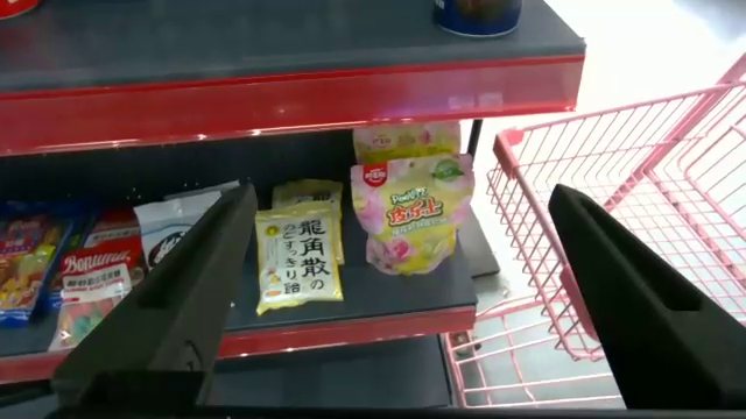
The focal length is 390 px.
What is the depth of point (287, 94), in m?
0.26
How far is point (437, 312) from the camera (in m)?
0.59
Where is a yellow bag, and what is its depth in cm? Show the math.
Pixel: (298, 271)
Edges: (258, 261), (334, 254)
Apparent span = sqrt((334 - 258)^2 + (261 - 254)^2) = 76 px
Physical span ≈ 12.2 cm
Distance from the camera = focal length * physical span / apparent span = 390 * 12.2 / 76 = 62.6 cm
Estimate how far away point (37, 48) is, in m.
0.28
